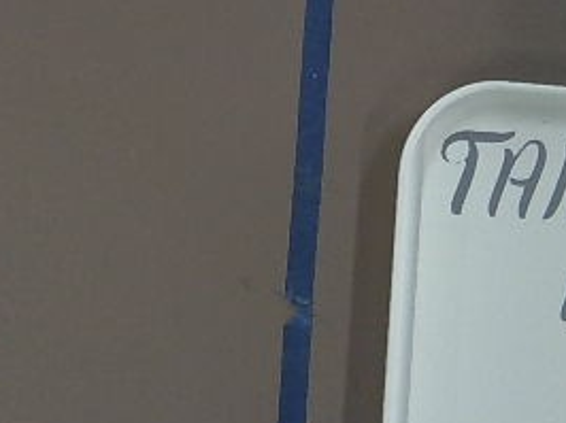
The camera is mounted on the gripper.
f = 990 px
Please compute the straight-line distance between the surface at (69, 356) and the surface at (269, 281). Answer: 0.07 m
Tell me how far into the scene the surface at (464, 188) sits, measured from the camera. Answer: 0.36 m
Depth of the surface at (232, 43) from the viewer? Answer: 0.35 m
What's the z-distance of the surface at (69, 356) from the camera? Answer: 0.35 m
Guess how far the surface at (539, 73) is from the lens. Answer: 0.36 m
